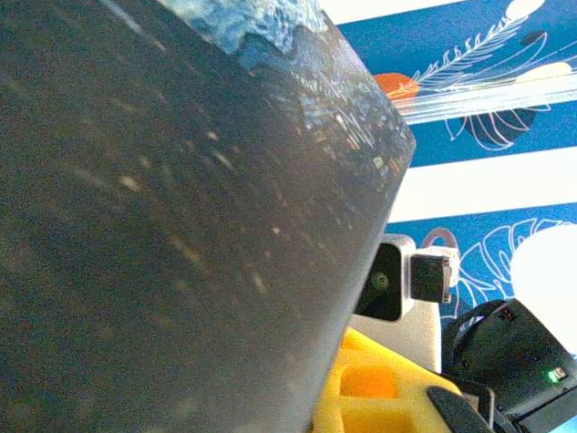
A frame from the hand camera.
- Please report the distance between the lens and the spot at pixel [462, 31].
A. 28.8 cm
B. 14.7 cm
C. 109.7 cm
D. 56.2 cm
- D. 56.2 cm
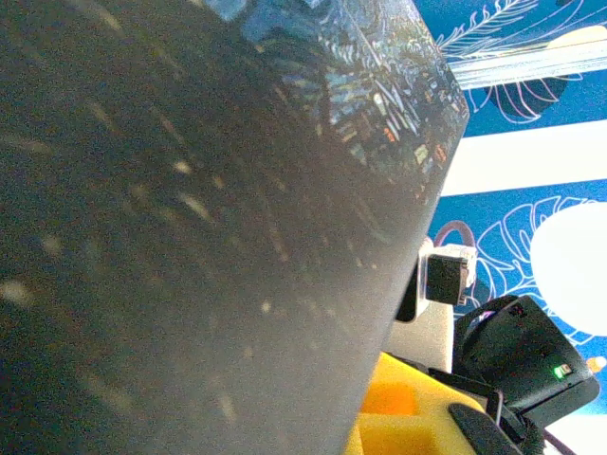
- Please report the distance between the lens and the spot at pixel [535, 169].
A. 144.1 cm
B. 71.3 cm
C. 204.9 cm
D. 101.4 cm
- B. 71.3 cm
